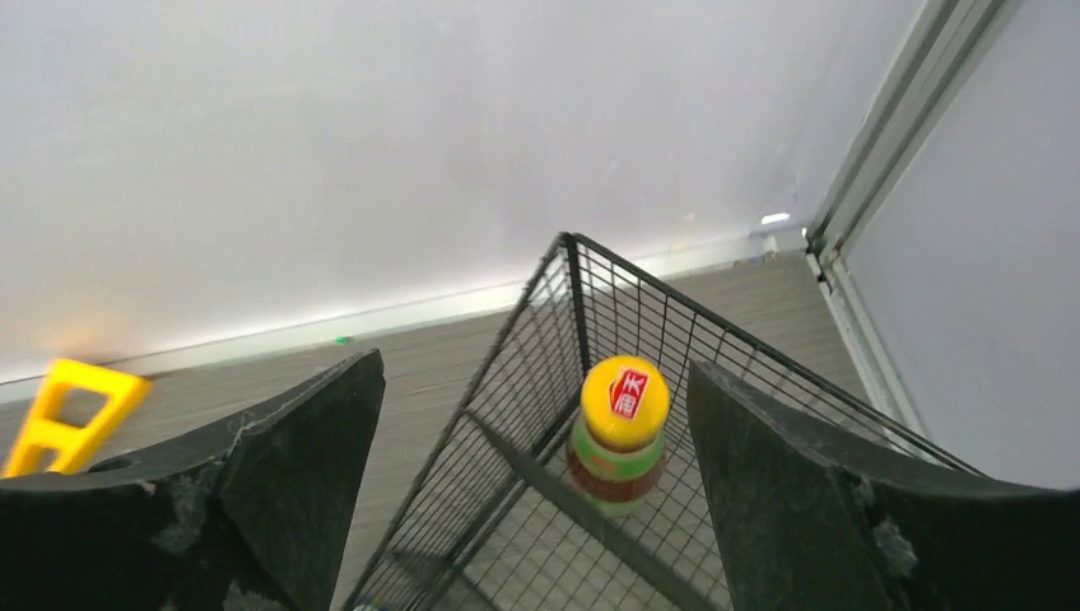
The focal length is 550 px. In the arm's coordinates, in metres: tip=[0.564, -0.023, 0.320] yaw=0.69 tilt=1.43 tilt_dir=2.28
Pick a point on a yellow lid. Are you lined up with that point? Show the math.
Yellow lid: pixel (620, 433)
Spot straight below the gripper: (591, 537)
Error right in the image ≈ 0.024 m
Error up in the image ≈ 0.004 m
Image right, in the arm's axes = (cos(yaw), sin(yaw)) = (cos(0.69), sin(0.69)) = (0.771, 0.637)
Image up, in the arm's axes = (-sin(yaw), cos(yaw)) = (-0.637, 0.771)
Move = error right × image right + error up × image up = 0.024 × (0.771, 0.637) + 0.004 × (-0.637, 0.771) = (0.016, 0.018) m
New position = tip + move = (0.564, -0.023) + (0.016, 0.018) = (0.580, -0.005) m
Distance to move = √(0.016² + 0.018²) = 0.024 m
Lined up (within 0.02 m)? 0.024 ≥ 0.02, so no
